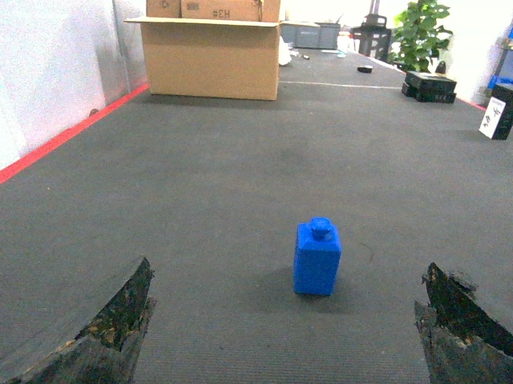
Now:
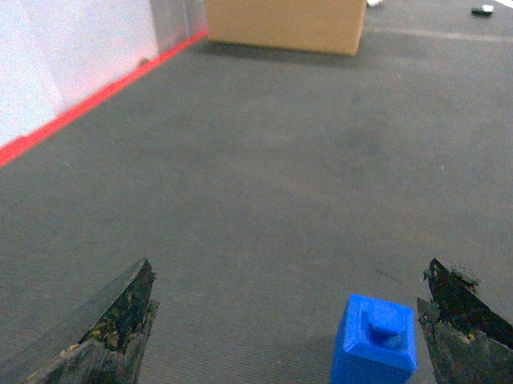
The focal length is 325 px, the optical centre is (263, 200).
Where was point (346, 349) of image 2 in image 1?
[301, 247]
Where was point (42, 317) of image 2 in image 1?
[66, 286]
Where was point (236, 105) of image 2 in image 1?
[187, 138]
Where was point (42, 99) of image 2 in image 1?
[10, 141]
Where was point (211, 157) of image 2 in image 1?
[175, 174]
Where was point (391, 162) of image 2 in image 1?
[314, 167]
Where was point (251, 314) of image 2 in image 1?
[232, 262]
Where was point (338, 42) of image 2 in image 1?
[261, 90]
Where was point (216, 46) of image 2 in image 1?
[158, 97]
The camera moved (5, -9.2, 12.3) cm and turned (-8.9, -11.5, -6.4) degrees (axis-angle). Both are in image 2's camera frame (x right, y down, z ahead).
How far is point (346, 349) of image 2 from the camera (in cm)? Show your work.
Same point in image 1: (301, 247)
Lens distortion: small
With the camera's turn undone = (301, 247) rotated by (8.9, 11.5, 6.4) degrees = (366, 205)
Disparity in y = 205 - 349 = -144 px
Pixels from centre = 205 - 200 = 5 px
Depth = (focal length × move down - pixels from centre × move ahead) / disparity = (325 × (-9.2) - 5 × 12.3) / (-144) = (-2990 - 61.5) / (-144) = -3051.5 / (-144) = 21.2 cm
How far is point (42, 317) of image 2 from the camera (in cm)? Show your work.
Same point in image 1: (66, 286)
Lens distortion: small
With the camera's turn undone = (66, 286) rotated by (8.9, 11.5, 6.4) degrees = (145, 212)
Disparity in y = 212 - 317 = -105 px
Pixels from centre = 212 - 200 = 12 px
Depth = (focal length × move down - pixels from centre × move ahead) / disparity = (325 × (-9.2) - 12 × 12.3) / (-105) = (-2990 - 147.6) / (-105) = -3137.6 / (-105) = 29.9 cm
